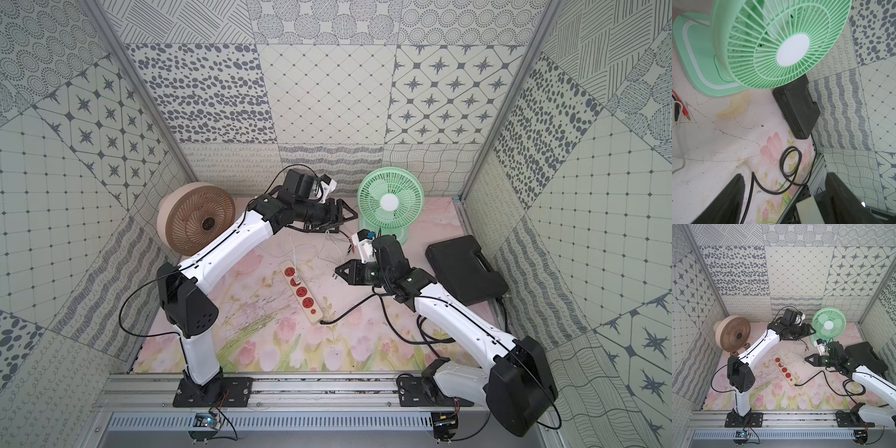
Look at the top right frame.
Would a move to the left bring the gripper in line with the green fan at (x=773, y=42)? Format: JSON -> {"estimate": true}
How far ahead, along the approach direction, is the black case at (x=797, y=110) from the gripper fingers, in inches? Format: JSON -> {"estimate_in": 14.7}
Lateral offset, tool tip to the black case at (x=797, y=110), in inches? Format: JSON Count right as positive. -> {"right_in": 1.9}
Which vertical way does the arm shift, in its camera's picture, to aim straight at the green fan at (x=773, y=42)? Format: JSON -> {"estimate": "up"}
